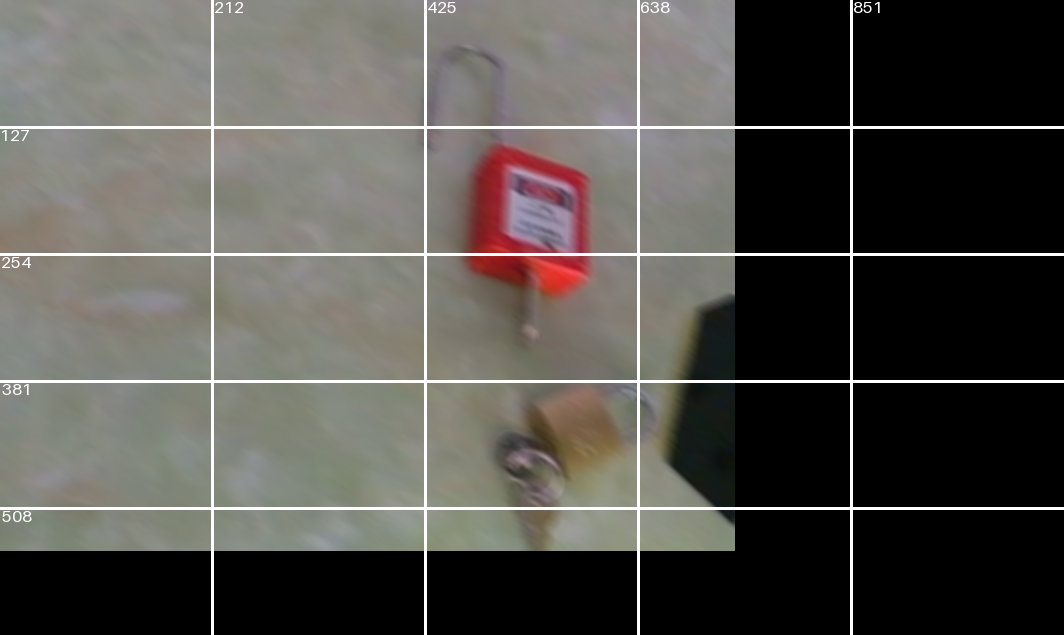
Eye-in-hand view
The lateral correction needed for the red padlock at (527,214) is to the right.
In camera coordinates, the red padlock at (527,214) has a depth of 0.30 m.
